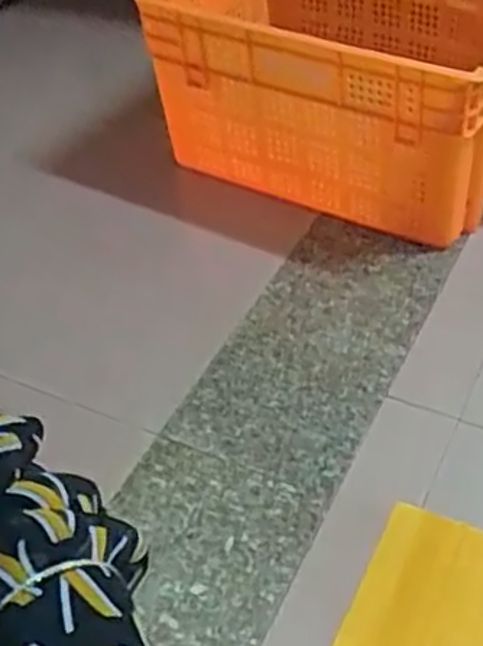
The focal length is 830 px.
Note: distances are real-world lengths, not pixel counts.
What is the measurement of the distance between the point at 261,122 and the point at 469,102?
0.352m

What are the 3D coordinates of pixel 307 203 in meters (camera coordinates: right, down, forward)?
(0.113, -0.202, 1.407)

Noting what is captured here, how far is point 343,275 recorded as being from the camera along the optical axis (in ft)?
4.297

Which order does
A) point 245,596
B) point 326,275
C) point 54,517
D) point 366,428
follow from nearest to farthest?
point 54,517 < point 245,596 < point 366,428 < point 326,275

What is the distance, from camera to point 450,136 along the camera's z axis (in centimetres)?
115.6

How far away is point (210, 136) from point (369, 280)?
1.193ft

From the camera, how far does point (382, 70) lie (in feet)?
3.687

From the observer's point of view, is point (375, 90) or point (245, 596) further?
point (375, 90)

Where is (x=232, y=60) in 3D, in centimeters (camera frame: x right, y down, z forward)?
(-1.2, -39.9, 127.8)

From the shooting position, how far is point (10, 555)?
329 mm

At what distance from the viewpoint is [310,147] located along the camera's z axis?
1.321 m

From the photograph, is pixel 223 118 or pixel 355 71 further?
pixel 223 118

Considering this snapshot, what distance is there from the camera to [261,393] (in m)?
1.147

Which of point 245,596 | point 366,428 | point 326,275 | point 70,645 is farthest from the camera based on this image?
point 326,275

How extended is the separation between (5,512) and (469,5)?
1326mm

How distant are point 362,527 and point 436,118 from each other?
0.571 metres

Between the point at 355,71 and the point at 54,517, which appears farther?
the point at 355,71

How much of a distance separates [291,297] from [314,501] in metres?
0.370

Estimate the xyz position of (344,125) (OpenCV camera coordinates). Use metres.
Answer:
(0.157, -0.297, 1.247)

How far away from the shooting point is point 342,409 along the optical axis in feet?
3.625

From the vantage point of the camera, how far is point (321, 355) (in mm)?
1191

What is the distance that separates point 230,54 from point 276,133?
14.3cm

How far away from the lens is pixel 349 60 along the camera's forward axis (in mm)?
1144
